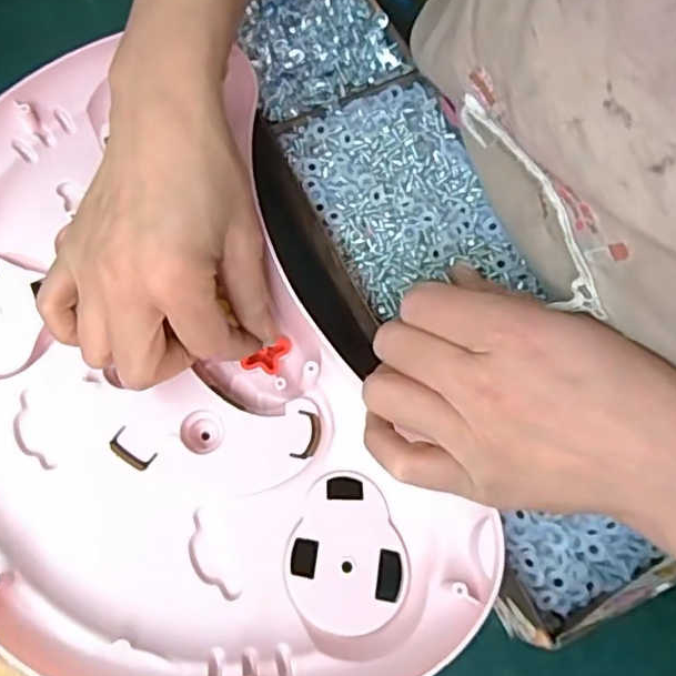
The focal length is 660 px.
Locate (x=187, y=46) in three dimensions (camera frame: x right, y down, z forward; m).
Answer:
(-0.065, -0.126, 0.269)

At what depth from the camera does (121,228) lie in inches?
10.61

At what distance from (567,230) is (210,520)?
0.665 feet

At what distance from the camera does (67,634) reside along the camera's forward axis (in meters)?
0.274

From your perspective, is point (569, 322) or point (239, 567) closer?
point (569, 322)

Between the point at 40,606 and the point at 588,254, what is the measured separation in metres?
0.269

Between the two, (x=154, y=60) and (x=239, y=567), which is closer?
(x=154, y=60)

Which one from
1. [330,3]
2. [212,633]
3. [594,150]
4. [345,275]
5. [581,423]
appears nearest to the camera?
[594,150]

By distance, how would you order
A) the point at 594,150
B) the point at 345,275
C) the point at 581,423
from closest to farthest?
the point at 594,150 < the point at 581,423 < the point at 345,275

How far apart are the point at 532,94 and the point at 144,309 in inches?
6.81

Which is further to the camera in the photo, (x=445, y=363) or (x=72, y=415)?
(x=72, y=415)

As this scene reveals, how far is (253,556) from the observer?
30.7 centimetres

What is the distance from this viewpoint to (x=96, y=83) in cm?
34.8

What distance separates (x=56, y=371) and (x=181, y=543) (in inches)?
4.09

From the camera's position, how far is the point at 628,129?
8.33 inches

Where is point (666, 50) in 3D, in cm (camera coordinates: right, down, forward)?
(9.1, -8.1, 19.0)

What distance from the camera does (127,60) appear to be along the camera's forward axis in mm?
276

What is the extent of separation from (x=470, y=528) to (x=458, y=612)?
33 mm

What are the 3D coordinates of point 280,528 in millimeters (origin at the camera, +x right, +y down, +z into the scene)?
(-27, 86, 309)

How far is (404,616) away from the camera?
0.299m

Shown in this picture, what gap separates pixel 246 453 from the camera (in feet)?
1.035

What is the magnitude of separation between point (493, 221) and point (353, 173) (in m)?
0.079

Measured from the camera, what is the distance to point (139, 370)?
0.287 meters
